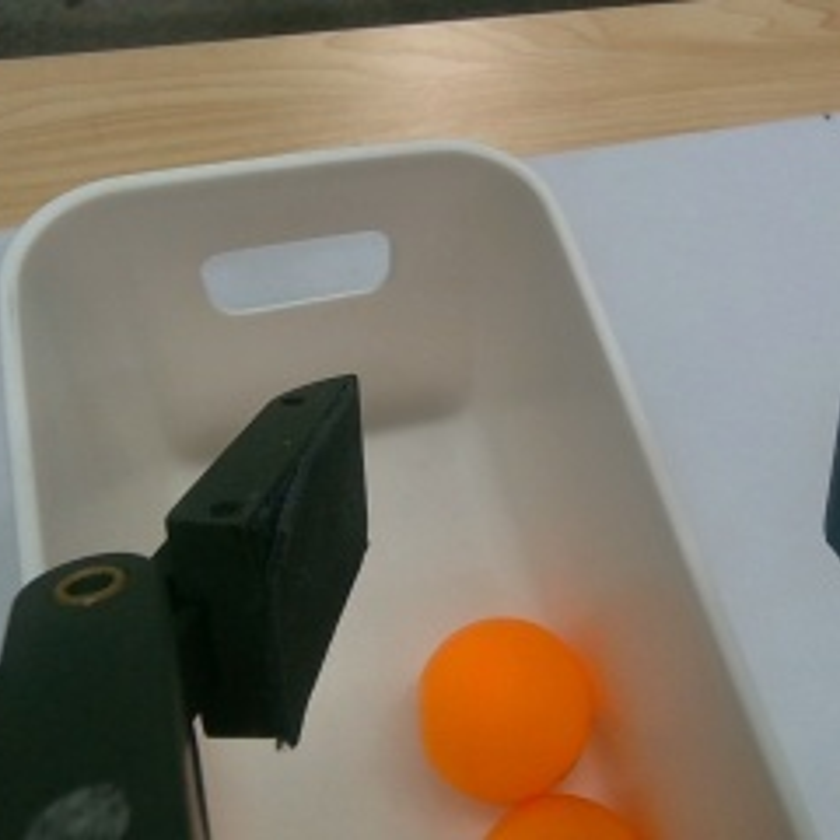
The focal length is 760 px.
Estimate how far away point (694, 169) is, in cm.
29.8
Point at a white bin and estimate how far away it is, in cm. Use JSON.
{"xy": [523, 530], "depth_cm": 21.6}
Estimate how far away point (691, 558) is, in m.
0.12
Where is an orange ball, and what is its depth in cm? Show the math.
Location: (502, 684)
Opposite edges: (421, 712), (589, 712)
Apparent size = 589 - 421 = 168 px
True size ≈ 3.8 cm
Depth = focal length · true size / apparent size = 760 · 3.8 / 168 = 17.2 cm
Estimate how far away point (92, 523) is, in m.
0.14
